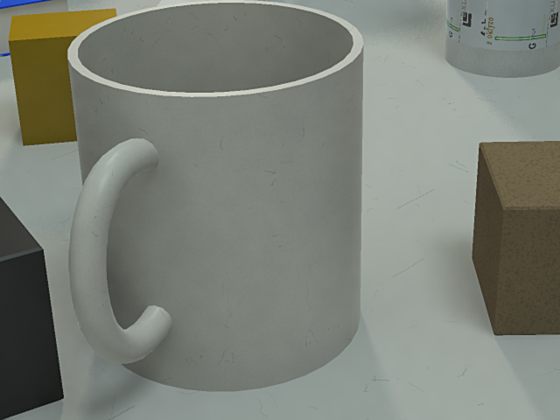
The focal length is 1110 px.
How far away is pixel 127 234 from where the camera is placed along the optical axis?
1.089 feet

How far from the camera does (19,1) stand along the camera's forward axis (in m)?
0.632

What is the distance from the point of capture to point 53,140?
52.2 cm

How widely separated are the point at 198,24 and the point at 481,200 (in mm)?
117

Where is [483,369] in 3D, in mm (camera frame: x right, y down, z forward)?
(65, 51, 355)

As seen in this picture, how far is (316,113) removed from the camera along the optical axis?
317 millimetres

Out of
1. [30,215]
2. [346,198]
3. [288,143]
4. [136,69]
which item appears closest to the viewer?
[288,143]

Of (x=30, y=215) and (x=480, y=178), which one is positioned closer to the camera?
(x=480, y=178)

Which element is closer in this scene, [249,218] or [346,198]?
[249,218]

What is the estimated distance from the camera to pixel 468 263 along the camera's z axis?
41.4 cm

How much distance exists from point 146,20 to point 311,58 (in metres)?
0.057

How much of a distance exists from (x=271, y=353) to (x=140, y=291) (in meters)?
0.045

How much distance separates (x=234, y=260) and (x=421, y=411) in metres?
0.073

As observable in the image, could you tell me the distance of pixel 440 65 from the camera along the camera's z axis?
0.605 meters

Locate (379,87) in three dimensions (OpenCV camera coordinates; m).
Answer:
(0.052, -0.063, 0.577)

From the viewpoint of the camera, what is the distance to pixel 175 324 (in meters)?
0.338

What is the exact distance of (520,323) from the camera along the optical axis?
36.8 centimetres

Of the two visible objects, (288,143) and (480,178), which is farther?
(480,178)

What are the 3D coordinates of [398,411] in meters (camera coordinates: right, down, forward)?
(0.036, 0.061, 0.336)

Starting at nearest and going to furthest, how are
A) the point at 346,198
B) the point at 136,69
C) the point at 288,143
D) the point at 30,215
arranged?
the point at 288,143, the point at 346,198, the point at 136,69, the point at 30,215

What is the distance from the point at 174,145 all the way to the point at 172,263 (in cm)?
3.9

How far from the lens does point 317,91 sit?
1.030ft

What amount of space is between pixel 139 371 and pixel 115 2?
419 millimetres
